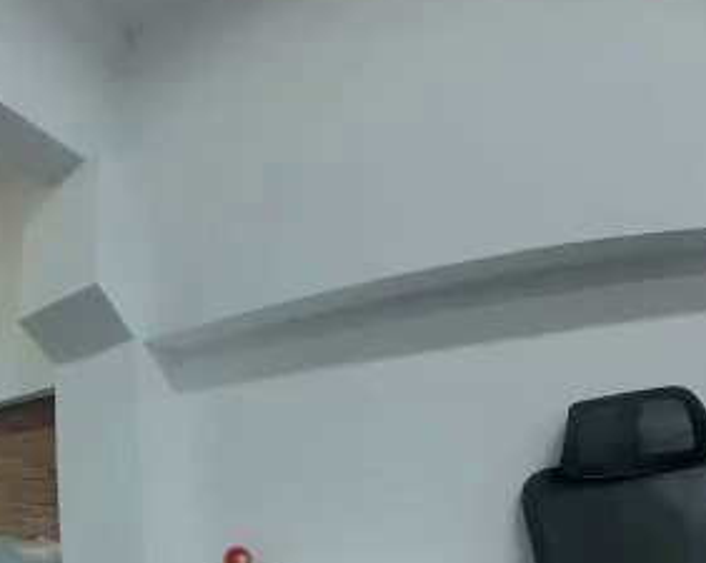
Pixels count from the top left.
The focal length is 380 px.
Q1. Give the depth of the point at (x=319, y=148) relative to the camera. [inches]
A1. 46.9

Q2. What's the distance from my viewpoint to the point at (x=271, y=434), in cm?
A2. 104.6

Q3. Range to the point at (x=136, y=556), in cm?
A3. 75.7

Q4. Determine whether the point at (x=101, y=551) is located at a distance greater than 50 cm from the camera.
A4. yes

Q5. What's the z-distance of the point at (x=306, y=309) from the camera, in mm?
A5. 1096

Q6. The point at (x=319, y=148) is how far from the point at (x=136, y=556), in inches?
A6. 52.6

